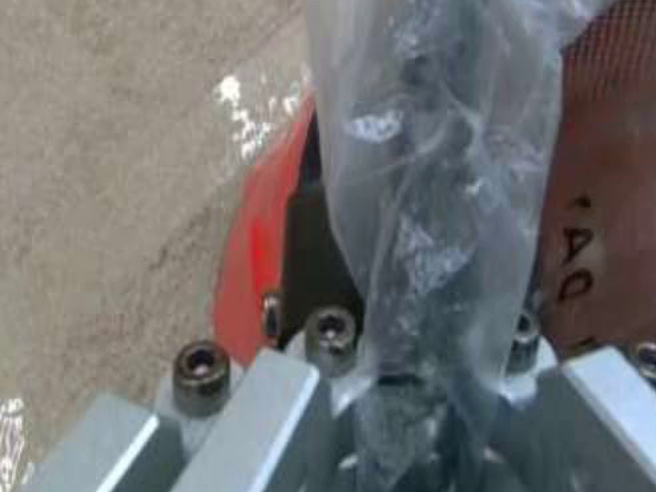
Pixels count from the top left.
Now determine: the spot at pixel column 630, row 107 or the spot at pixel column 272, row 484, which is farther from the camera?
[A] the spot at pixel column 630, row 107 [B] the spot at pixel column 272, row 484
A
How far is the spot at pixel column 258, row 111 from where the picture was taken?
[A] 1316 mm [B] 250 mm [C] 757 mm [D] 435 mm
D
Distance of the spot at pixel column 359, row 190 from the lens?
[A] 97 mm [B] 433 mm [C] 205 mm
A
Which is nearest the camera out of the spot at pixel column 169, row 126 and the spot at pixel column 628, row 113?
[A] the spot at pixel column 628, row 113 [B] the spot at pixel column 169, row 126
A
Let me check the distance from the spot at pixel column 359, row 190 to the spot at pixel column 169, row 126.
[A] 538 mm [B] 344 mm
B
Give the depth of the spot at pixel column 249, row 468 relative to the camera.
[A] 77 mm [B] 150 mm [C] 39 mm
A
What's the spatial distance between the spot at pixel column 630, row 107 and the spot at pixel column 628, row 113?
2 mm.
